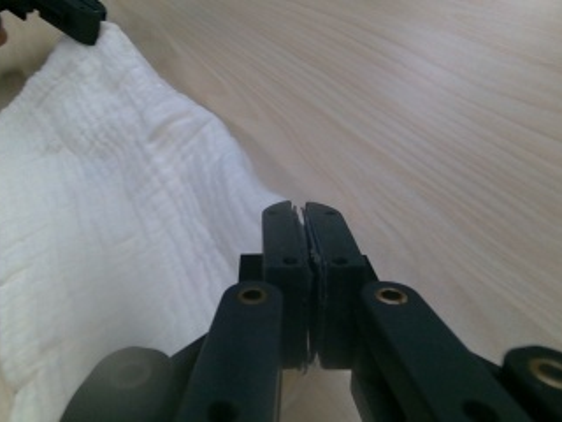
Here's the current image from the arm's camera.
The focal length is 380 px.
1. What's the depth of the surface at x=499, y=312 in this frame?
14.3 cm
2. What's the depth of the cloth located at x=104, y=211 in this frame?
19.7 cm
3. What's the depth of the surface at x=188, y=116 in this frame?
21.1 cm
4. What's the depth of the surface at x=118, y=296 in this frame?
16.6 cm
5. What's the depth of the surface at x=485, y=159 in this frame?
18.7 cm
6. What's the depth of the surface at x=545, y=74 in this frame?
21.6 cm
